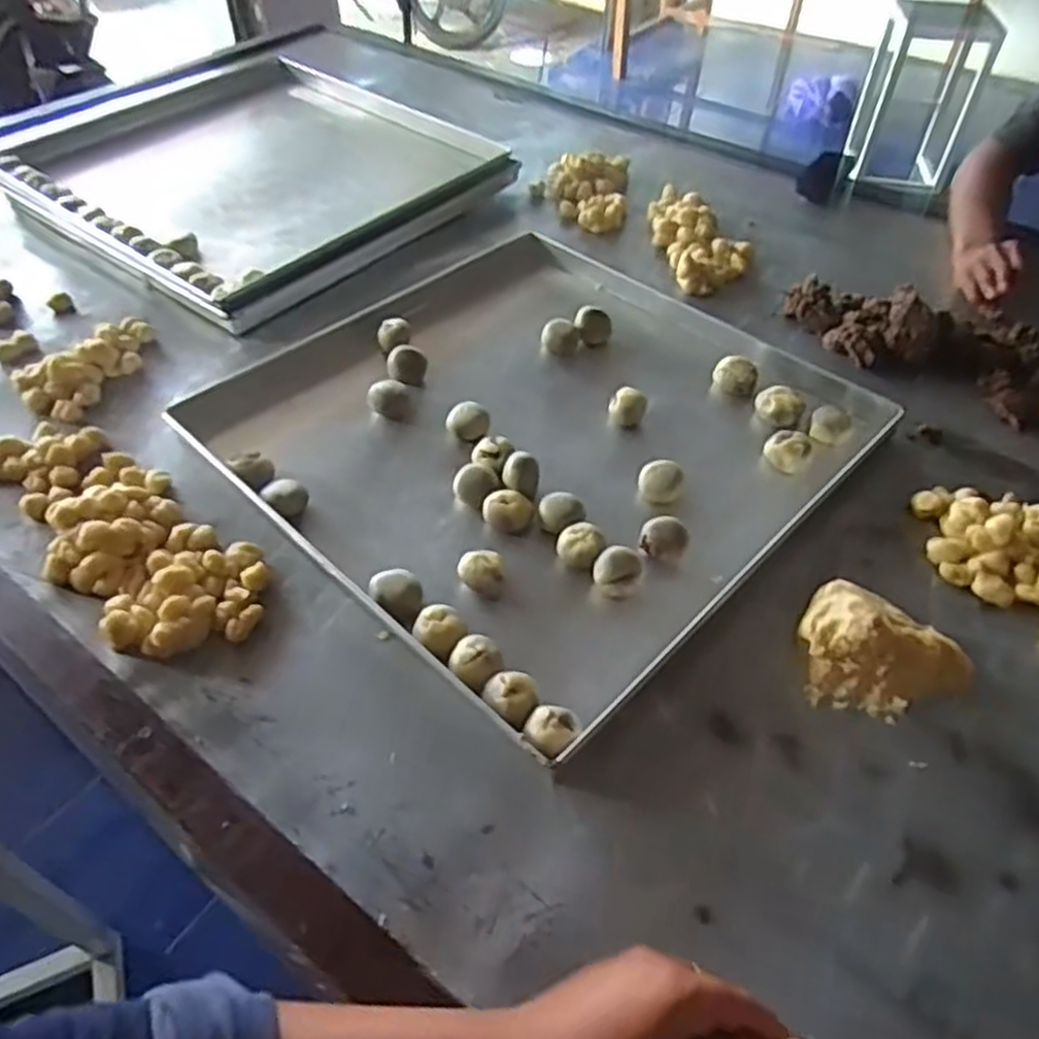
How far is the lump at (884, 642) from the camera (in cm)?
58.1
